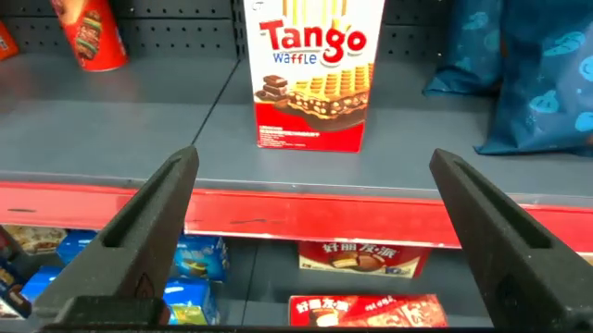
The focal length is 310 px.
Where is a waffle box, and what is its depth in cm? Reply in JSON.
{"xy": [313, 75], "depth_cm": 26.8}
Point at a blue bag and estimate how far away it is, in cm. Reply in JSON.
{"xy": [536, 75], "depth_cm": 25.6}
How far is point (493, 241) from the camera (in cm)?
8.7
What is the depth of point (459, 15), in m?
0.353
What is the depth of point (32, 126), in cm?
33.7
